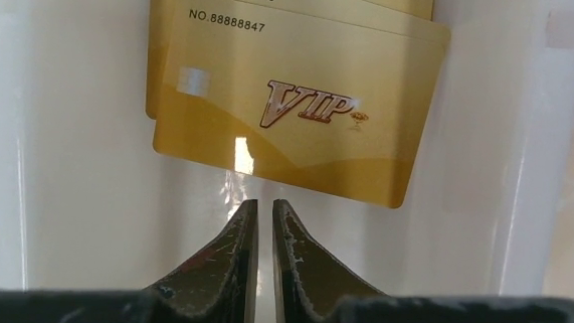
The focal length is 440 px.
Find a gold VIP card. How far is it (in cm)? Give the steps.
Pixel: (299, 92)
Edge pixels: (163, 76), (424, 124)
Size in pixels = √((424 − 163)² + (124 − 76)²) = 265 px
True size ≈ 8.3 cm
Distance = focal length × true size / size in pixels = 440 × 8.3 / 265 = 13.8 cm
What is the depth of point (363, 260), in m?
0.170
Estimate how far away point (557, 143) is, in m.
0.089
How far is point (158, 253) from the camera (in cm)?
17.2
